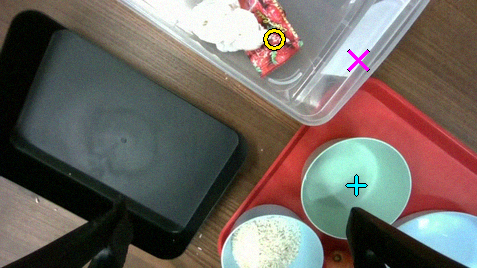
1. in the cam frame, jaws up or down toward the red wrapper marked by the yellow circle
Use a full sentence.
From the wrist cam's viewpoint, getting the tool on the red wrapper marked by the yellow circle means going up.
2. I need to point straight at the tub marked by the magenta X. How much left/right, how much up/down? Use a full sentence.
Before approaching the tub marked by the magenta X, the arm must first move 3.8 in right and 1.6 in up.
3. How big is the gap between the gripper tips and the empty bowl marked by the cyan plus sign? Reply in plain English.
Distance from the fingertips to the empty bowl marked by the cyan plus sign: 10.4 in.
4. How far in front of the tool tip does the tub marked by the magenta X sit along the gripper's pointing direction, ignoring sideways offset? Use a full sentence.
The remaining forward travel before the fingers are even with the tub marked by the magenta X is 5.2 in.
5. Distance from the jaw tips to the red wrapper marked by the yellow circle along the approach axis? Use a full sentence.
Moving straight along its axis, the tool tip reaches the level of the red wrapper marked by the yellow circle after 7.9 in.
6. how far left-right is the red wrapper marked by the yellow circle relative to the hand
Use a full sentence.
In the left-right direction, the red wrapper marked by the yellow circle is displaced from the claw by 1.5 in right.
